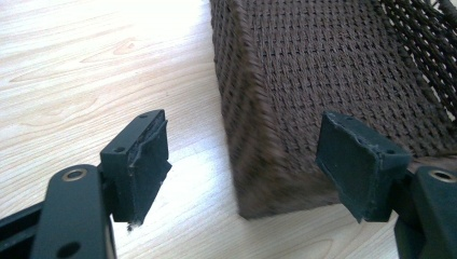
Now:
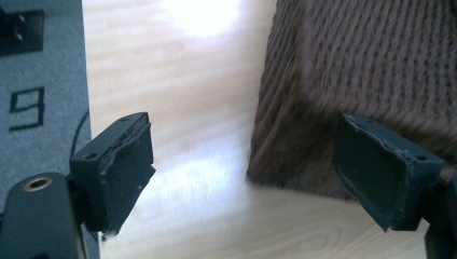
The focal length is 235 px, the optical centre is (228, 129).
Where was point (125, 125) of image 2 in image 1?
on the gripper
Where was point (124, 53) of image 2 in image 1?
[30, 114]
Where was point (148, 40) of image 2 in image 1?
[57, 95]
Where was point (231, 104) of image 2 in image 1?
hidden
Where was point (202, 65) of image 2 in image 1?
[117, 117]
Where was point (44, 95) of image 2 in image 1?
out of view
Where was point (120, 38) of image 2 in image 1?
[25, 96]
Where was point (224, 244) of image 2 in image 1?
out of view
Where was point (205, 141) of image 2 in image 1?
hidden
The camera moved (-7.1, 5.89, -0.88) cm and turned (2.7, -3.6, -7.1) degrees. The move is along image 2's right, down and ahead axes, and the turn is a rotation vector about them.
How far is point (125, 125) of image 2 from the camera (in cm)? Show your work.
Match in image 1: it moves with the camera, so can't triangulate
Depth ≈ 8.8 cm
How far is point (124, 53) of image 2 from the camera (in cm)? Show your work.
Match in image 1: (30, 114)
Lens distortion: small
Without the rotation = (30, 114) rotated by (-2.7, 3.6, 7.1) degrees = (57, 103)
Shift in x = 57 - 124 = -67 px
Pixels from centre = 57 - 228 = -171 px
Depth = (focal length · move right - pixels from centre · move ahead) / shift = (235 · (-7.1) - (-171) · (-0.88)) / (-67) = (-1668.5 - 150.48) / (-67) = -1818.98 / (-67) = 27.1 cm
